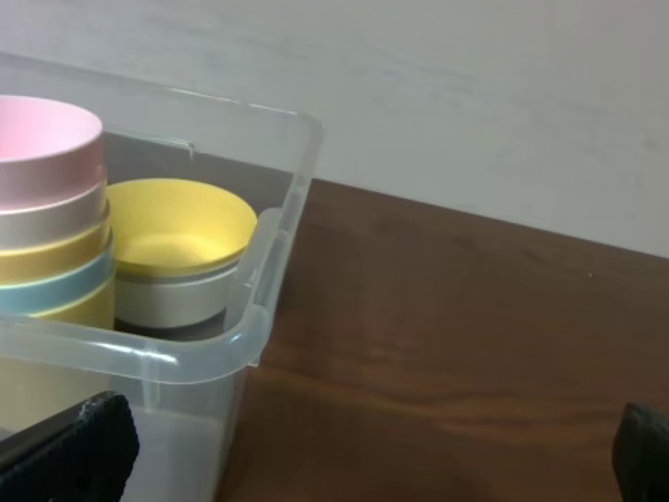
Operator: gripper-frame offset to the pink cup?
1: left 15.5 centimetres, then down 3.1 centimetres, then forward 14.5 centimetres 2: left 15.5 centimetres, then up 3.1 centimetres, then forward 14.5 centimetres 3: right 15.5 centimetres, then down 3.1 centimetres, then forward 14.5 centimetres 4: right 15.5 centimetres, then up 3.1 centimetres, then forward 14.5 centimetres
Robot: 2: left 15.5 centimetres, then up 3.1 centimetres, then forward 14.5 centimetres
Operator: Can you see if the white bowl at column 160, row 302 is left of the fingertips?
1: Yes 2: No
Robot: 1: Yes
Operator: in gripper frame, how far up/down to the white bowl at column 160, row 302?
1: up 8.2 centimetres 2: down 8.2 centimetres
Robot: 2: down 8.2 centimetres
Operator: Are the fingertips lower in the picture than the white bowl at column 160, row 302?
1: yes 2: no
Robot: 1: yes
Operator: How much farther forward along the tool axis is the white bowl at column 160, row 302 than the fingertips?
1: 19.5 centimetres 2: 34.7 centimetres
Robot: 1: 19.5 centimetres
